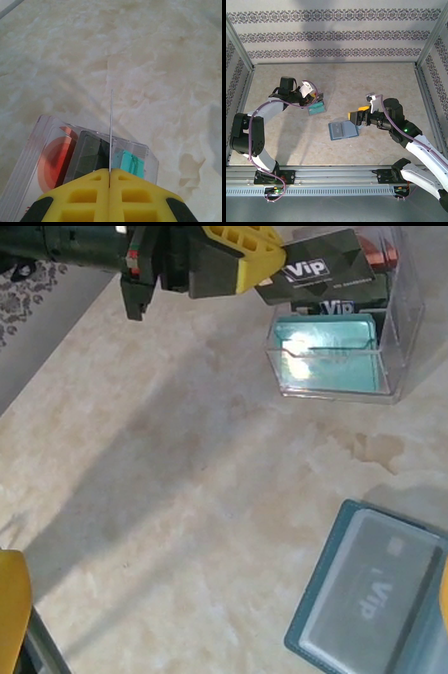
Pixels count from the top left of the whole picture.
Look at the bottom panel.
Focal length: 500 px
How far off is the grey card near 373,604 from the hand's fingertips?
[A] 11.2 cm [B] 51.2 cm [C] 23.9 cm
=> [C] 23.9 cm
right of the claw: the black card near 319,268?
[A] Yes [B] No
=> [A] Yes
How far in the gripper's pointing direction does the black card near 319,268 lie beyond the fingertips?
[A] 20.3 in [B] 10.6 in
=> [B] 10.6 in
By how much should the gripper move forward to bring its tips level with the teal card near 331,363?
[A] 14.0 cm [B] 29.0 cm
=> [B] 29.0 cm
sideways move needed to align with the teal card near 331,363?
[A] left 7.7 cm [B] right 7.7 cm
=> [B] right 7.7 cm
